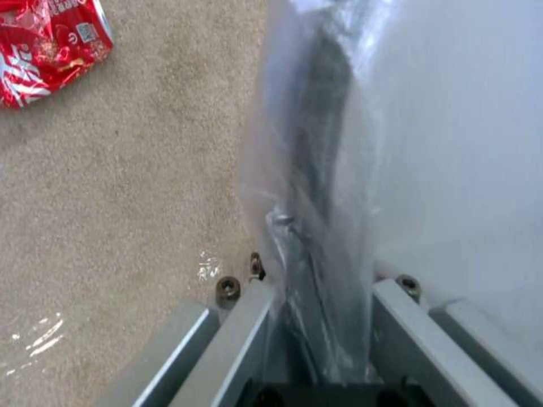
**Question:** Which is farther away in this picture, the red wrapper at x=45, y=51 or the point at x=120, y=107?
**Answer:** the point at x=120, y=107

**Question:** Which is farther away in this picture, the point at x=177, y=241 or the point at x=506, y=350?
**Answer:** the point at x=177, y=241

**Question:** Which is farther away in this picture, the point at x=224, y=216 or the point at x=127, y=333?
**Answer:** the point at x=224, y=216

